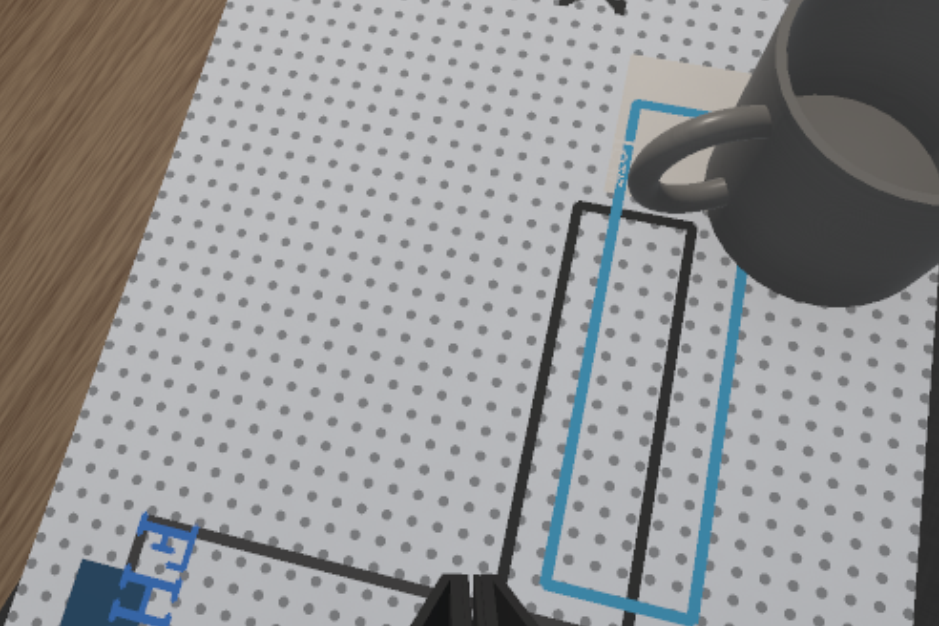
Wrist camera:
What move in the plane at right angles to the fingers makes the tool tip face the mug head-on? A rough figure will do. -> Needs 16 cm right and 9 cm up to point at the mug.
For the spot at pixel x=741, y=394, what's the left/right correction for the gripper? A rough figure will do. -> 10 cm right or so.
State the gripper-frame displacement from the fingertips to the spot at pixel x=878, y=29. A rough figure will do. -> Should be 14 cm right, 11 cm up and 16 cm forward.
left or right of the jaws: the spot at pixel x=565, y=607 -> Looks like right.
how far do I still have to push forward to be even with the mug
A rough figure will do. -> I'd say 18 cm.
